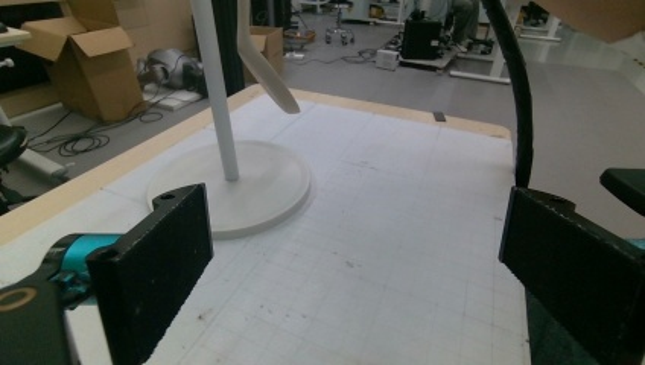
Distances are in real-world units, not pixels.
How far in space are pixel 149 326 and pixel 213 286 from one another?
26.8 cm

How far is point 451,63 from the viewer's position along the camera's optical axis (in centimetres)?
328.9

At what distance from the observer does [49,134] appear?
6.156 feet

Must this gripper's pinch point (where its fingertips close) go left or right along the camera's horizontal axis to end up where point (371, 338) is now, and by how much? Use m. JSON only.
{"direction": "right", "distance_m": 0.031}

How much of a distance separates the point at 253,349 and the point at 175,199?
0.228 metres

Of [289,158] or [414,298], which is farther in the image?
[289,158]

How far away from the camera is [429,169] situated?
0.492 meters

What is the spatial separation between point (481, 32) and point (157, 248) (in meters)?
4.331

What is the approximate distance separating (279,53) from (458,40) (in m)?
2.061

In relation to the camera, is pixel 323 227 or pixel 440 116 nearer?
pixel 323 227

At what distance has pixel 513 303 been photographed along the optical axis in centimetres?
30.3

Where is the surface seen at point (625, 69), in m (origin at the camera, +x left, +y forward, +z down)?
(-2.845, 3.080, -1.063)

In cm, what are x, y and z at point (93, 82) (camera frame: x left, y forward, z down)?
(128.9, 184.4, -56.1)

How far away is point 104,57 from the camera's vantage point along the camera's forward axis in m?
1.841

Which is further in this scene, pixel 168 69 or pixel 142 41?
pixel 142 41

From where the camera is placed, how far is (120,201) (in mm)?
412

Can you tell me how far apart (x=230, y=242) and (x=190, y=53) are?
307.7cm

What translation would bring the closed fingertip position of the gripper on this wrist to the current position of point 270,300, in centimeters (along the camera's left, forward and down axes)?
(5.7, 18.6, 10.0)

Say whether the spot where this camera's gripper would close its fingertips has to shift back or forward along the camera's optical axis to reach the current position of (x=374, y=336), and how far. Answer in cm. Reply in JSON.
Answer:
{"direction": "forward", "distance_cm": 16.0}

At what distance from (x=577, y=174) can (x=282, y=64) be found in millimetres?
2262

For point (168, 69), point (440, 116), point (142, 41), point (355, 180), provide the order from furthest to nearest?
point (142, 41) > point (168, 69) > point (440, 116) > point (355, 180)

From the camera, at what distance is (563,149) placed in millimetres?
1858

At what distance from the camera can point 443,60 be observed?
3.133 m

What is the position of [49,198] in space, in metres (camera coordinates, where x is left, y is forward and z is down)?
(0.347, 0.416, 0.020)

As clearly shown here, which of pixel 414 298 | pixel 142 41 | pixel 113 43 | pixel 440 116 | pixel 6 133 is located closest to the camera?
pixel 414 298

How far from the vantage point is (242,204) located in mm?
394

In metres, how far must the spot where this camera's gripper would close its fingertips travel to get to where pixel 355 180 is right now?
0.350
